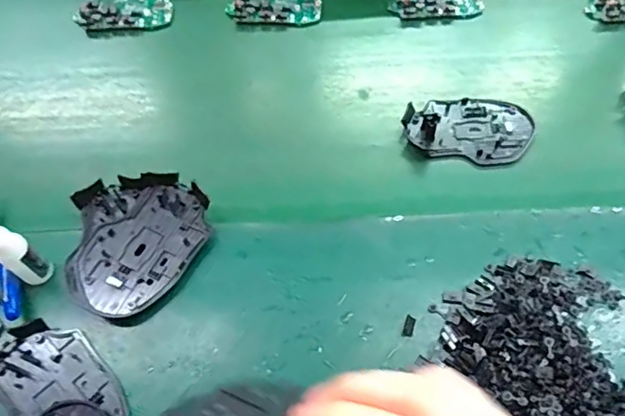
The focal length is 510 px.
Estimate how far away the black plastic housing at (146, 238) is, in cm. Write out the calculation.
Endpoints: (123, 176), (123, 320)
Physical size: about 11.1 cm
Size in pixels = 320 - 176 = 144 px
Distance from the camera = focal length * physical size / size in pixels = 510 * 11.1 / 144 = 39.3 cm
